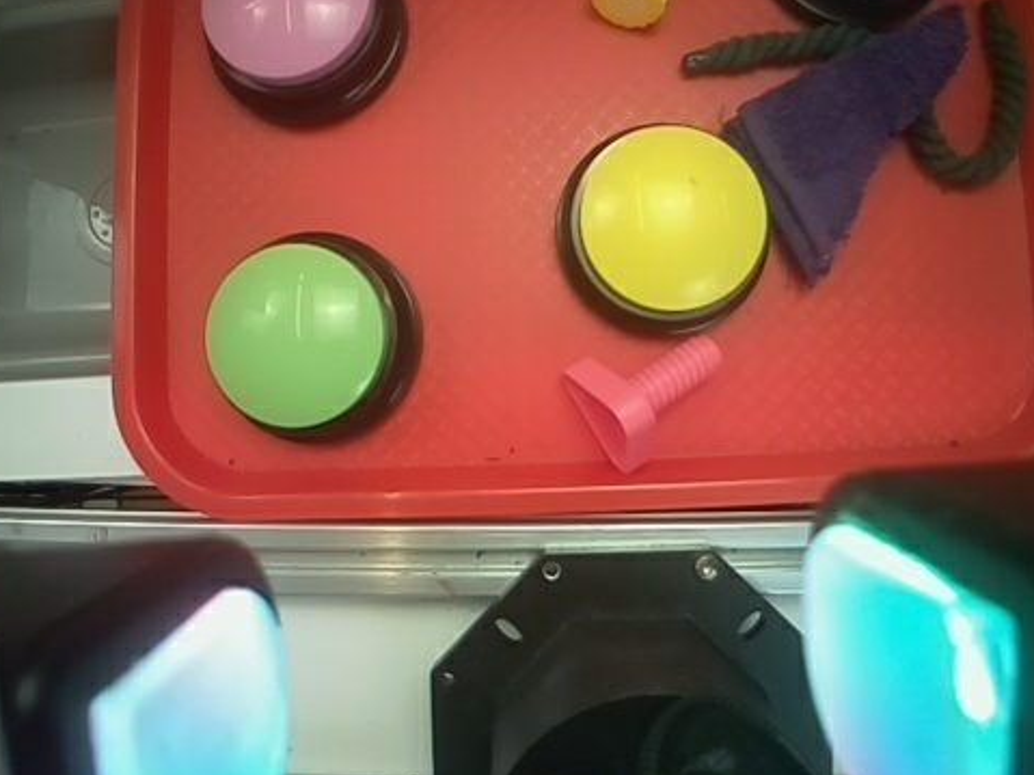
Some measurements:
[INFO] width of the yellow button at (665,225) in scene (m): 0.08
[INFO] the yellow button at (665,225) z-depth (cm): 27
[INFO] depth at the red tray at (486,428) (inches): 12
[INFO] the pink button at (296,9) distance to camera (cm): 28
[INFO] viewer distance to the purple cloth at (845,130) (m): 0.29
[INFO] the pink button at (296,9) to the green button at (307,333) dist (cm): 13
